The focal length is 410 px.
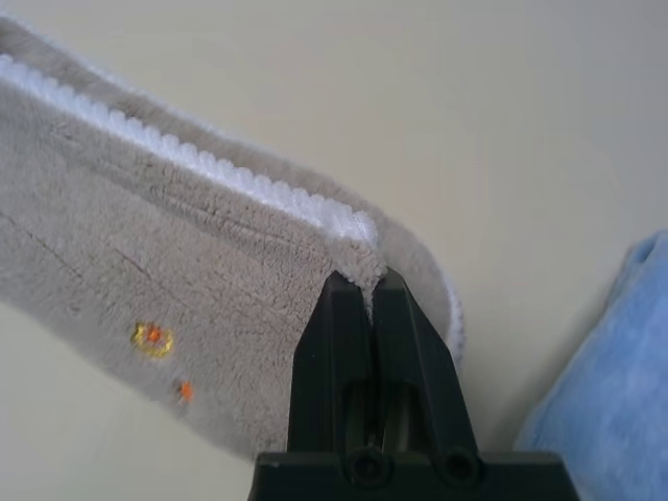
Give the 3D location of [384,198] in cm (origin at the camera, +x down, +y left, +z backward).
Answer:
(-2.7, -2.9, -21.3)

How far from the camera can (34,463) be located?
18.2 centimetres

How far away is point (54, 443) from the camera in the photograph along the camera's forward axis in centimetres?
18.4

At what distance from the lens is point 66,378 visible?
19.4cm

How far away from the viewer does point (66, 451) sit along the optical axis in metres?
0.18

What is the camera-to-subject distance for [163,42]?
231 mm

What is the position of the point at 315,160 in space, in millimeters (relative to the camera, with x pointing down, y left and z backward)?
(-47, 7, -216)

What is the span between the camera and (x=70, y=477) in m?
0.18

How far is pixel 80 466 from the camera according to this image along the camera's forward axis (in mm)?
182

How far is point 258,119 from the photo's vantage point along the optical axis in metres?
0.22
